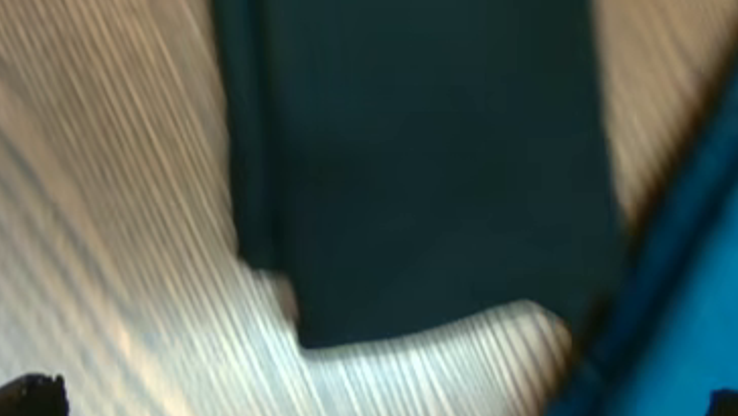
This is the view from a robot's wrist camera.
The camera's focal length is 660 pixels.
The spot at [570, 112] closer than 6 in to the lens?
No
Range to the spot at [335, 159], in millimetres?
Somewhere near 238 mm.
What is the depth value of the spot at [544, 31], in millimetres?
That's 252 mm.
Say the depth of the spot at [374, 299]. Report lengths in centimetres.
It's 24.4 cm away.
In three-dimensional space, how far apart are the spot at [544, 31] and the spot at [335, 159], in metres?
Around 0.096 m.
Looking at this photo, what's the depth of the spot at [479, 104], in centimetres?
Roughly 24.4 cm.
